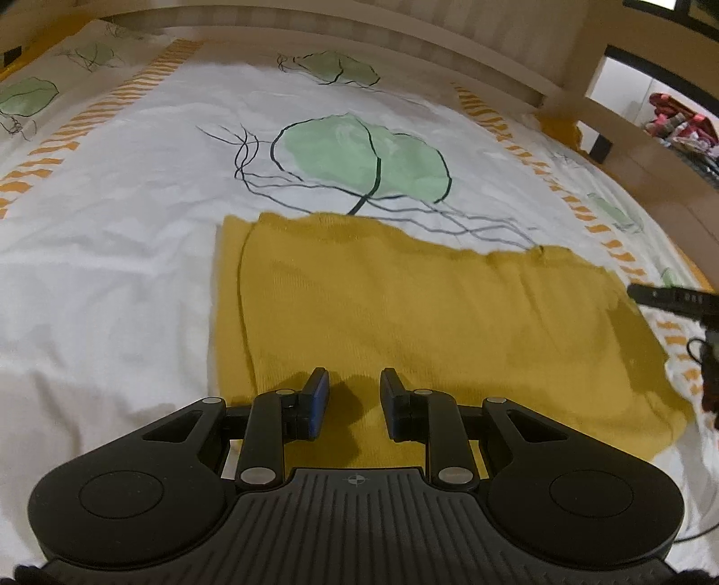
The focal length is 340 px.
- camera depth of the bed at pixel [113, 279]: 18.0 centimeters.
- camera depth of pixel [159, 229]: 22.5 centimeters.
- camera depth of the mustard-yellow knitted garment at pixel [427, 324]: 21.8 centimeters.
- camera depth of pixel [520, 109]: 100.8 centimeters.
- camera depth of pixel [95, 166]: 26.1 centimeters.
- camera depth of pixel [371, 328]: 20.3 centimeters.
